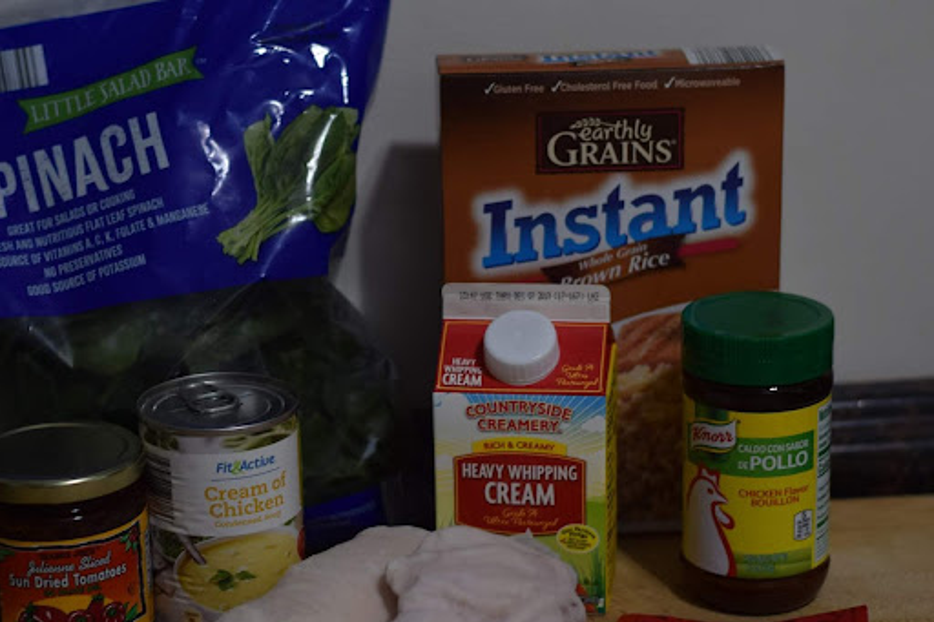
Query: Give me the depth of the metal can. Report lengths in centimeters.
Result: 93.0
Query: The gold jar lid at column 53, row 464 is how far from the camera? Report lengths in centimeters.
Result: 92.4
Query: How far into the scene is the green jar lid at column 757, row 338, counting from the camera? Report lengths in centimeters.
Result: 92.3
Query: The chicken bouillon jar at column 756, row 449 — depth? Report lengths in centimeters.
Result: 93.6
Query: So how far away from us is the sun dried tomatoes jar at column 61, row 551 in this picture? Report lengths in centimeters.
Result: 90.8
Query: please estimate depth for the surface at column 544, row 524
Report lengths in centimeters.
Result: 95.8
Query: camera to the surface at column 741, row 90 distance pls
Report lengths in centimeters.
Result: 97.8
Query: Estimate how far from the lens the surface at column 626, row 20 is. Report lengths in centimeters.
Result: 103.1
